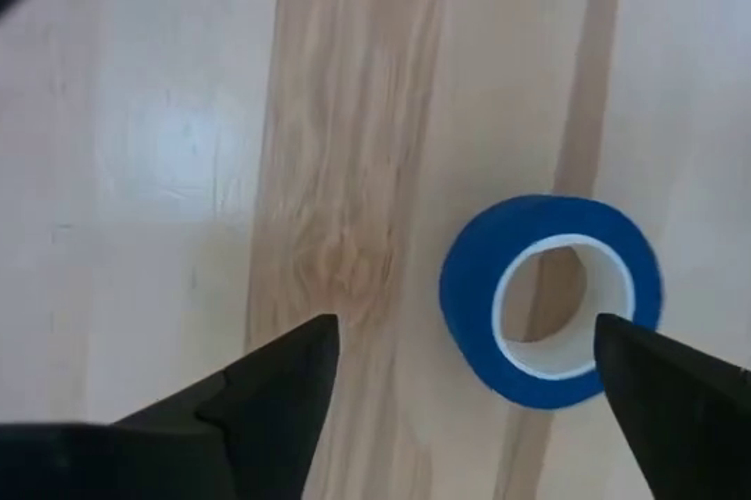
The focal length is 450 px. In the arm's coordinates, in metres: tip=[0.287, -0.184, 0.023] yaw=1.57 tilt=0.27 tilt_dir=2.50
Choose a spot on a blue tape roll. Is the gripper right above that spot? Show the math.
Blue tape roll: pixel (470, 317)
Going straight down, the gripper lands at: (452, 310)
Error right in the image ≈ 0.004 m
Error up in the image ≈ -0.001 m
Image right, in the arm's axes = (cos(yaw), sin(yaw)) = (cos(1.57), sin(1.57)) = (0.001, 1.000)
Image up, in the arm's axes = (-sin(yaw), cos(yaw)) = (-1.000, 0.001)
Move = error right × image right + error up × image up = 0.004 × (0.001, 1.000) + (-0.001) × (-1.000, 0.001) = (0.001, 0.004) m
New position = tip + move = (0.287, -0.184) + (0.001, 0.004) = (0.288, -0.180) m
Length of the move = √(0.001² + 0.004²) = 0.004 m
Lined up (within 0.02 m)? 0.004 < 0.02, so yes
